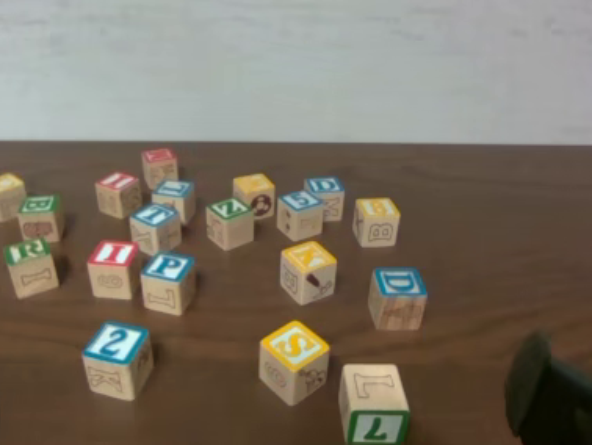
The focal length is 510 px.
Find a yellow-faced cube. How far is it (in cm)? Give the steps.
Location: (307, 268)
Opposite edges: (308, 242), (308, 303)
Size in the image = 303 - 242 = 61 px
Real size ≈ 4.3 cm
Distance = focal length * real size / size in the image = 510 * 4.3 / 61 = 36.0 cm
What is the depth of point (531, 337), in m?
0.33
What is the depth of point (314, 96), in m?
0.58
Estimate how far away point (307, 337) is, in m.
0.29
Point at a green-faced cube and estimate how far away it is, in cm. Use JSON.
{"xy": [370, 395], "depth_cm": 25.8}
